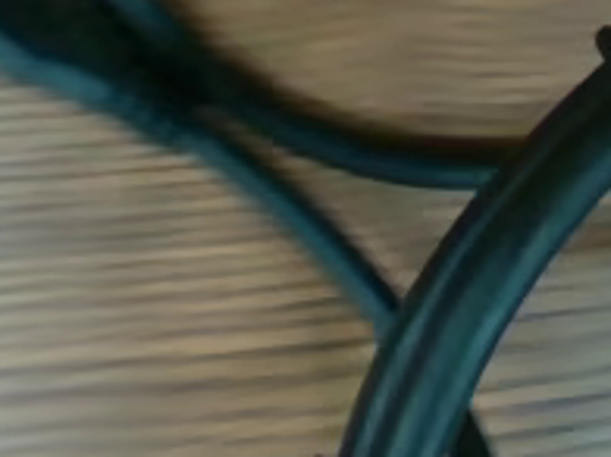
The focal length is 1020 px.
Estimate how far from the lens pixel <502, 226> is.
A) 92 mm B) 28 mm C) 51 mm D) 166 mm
A
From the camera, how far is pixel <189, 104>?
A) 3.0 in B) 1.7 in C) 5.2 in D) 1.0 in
C
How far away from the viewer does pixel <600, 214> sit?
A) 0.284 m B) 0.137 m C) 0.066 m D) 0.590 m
B
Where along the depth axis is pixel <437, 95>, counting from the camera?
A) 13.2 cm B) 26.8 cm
A
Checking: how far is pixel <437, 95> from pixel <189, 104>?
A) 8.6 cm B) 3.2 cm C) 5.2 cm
B
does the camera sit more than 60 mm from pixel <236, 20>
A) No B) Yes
B
